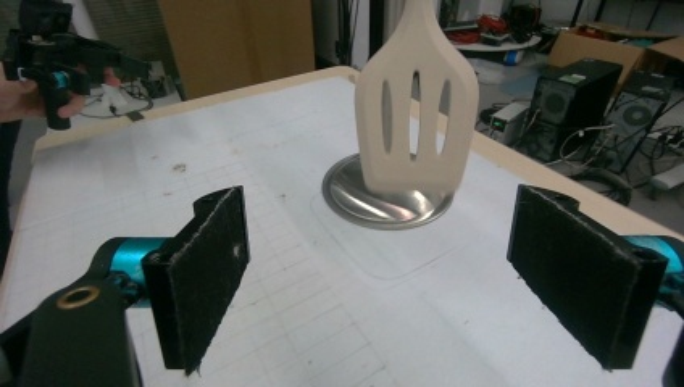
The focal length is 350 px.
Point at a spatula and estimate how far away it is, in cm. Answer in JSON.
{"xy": [418, 57], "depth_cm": 20.6}
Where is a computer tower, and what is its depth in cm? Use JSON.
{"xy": [573, 89], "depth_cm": 131.5}
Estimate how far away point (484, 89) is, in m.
2.182
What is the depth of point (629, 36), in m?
1.955
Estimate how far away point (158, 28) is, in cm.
231.2
